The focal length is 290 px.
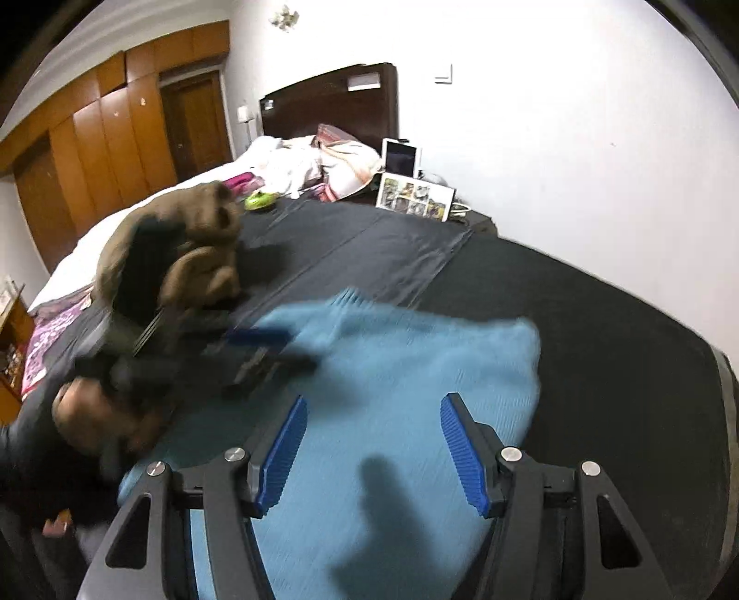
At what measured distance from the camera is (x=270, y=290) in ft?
1.172

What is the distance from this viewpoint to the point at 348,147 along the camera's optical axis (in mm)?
1136

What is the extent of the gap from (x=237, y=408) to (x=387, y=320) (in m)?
0.151

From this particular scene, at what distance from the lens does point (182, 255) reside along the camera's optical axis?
301mm

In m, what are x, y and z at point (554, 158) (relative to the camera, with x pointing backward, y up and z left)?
(-0.626, 0.507, -0.554)

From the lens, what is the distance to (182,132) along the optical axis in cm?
247.9

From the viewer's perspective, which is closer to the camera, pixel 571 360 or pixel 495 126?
pixel 571 360

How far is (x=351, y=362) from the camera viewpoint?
0.234 m

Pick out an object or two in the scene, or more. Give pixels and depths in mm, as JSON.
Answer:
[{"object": "sweater", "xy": [415, 369], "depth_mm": 220}, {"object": "brown fleece garment", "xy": [194, 245], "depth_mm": 320}]

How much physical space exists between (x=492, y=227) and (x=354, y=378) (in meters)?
0.936

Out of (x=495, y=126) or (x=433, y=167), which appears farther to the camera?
(x=433, y=167)

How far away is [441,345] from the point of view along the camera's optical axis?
234 millimetres

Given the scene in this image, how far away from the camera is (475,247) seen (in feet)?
1.356

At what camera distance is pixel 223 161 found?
313.9 cm

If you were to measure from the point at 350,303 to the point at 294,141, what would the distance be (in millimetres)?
1836

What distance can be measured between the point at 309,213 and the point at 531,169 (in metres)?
0.720

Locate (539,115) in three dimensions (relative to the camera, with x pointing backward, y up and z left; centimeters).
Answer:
(-57.5, 63.6, -50.7)

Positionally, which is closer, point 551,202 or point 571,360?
point 571,360
